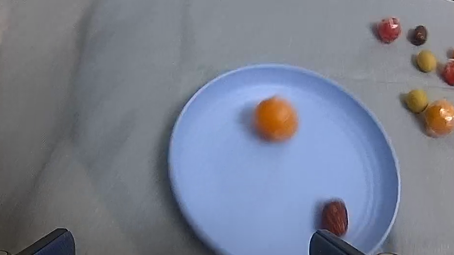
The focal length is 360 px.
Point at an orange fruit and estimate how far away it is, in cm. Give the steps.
Position in the image: (274, 117)
Edge pixels: (253, 129), (296, 111)
Size in the image = √((296 - 253)² + (129 - 111)²) = 47 px
True size ≈ 4.1 cm
Depth = focal length · true size / size in the image = 360 · 4.1 / 47 = 31.4 cm
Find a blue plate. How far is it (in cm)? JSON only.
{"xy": [220, 161], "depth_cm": 30.1}
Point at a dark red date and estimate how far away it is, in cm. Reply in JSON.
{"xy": [335, 216], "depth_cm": 27.0}
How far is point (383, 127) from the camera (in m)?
0.338
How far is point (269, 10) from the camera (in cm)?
41.6
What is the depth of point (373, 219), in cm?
27.6
